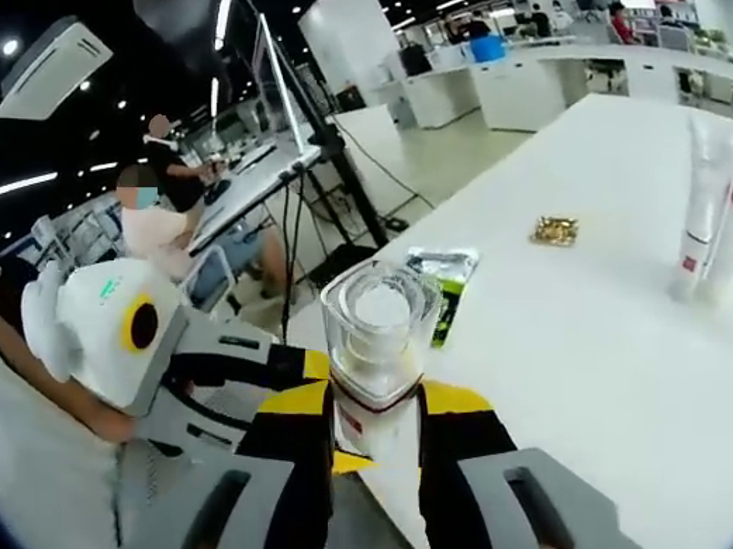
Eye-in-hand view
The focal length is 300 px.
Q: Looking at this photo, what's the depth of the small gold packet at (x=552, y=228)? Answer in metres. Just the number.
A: 0.35
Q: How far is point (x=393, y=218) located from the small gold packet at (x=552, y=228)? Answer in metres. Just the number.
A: 1.73
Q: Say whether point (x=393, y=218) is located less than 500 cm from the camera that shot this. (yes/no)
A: Yes.
